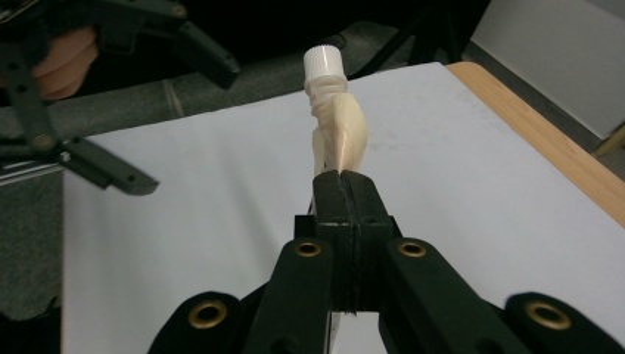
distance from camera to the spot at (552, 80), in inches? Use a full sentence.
Measured from the camera, the spot at (552, 80) is 50.2 inches away.

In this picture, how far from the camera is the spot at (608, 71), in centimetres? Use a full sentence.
From the lens, the spot at (608, 71) is about 110.4 centimetres away.

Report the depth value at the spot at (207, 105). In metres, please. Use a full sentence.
The estimated depth of the spot at (207, 105) from the camera is 1.339 metres.

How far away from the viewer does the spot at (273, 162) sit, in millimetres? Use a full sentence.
The spot at (273, 162) lies at roughly 350 millimetres from the camera.

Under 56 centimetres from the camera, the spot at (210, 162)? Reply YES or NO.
YES.

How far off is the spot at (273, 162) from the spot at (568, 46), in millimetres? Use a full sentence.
The actual distance between the spot at (568, 46) and the spot at (273, 162) is close to 1381 millimetres.

